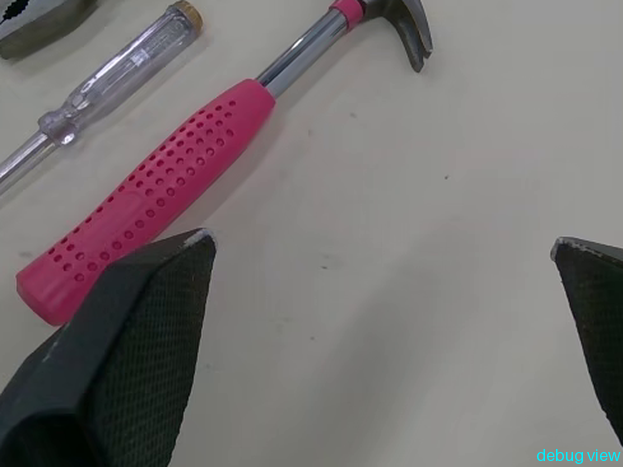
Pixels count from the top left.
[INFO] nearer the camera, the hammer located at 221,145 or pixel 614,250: Pixel 614,250.
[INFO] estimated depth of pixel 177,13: 19 centimeters.
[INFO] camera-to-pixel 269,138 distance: 19 centimeters.
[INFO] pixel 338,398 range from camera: 17 centimeters.
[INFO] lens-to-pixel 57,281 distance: 16 centimeters.
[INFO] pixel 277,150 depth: 19 centimeters.
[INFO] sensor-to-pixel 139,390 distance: 7 centimeters.
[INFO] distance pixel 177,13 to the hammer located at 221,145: 6 centimeters.
